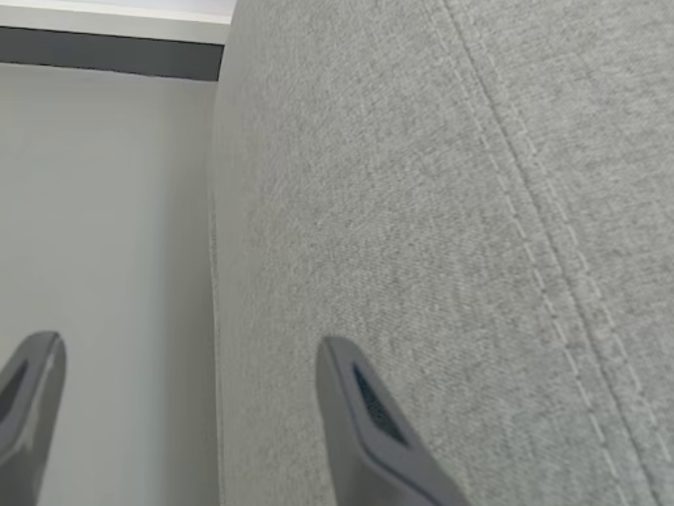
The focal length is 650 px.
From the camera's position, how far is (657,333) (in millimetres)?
130

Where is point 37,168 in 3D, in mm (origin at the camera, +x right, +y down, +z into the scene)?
(-268, -79, 545)

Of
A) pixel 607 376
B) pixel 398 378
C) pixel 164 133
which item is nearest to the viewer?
pixel 607 376

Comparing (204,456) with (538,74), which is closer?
(538,74)

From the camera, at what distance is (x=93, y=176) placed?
557 mm

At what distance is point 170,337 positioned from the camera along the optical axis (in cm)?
47.2

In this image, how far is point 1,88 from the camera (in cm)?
59.8

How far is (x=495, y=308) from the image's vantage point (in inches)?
5.71

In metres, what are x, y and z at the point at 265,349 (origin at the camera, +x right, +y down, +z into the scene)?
(-0.024, 0.033, 0.217)

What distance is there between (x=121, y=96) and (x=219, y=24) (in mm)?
120

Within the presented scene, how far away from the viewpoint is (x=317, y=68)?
0.764ft

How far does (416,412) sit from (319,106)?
116mm

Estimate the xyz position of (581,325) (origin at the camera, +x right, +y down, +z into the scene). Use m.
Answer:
(0.046, 0.014, 0.135)

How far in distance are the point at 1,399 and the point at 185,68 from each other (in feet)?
2.07

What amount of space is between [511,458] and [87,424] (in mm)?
353

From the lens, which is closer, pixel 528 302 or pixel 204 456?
pixel 528 302

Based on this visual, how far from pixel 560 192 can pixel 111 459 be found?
34.5 cm

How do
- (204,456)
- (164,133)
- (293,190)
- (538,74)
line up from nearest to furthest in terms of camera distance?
(538,74) → (293,190) → (204,456) → (164,133)

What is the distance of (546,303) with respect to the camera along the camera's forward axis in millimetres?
140

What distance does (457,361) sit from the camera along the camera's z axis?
0.474 ft

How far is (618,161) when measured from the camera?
0.15 meters

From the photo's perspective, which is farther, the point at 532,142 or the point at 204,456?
the point at 204,456

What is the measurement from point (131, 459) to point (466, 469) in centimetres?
32.7
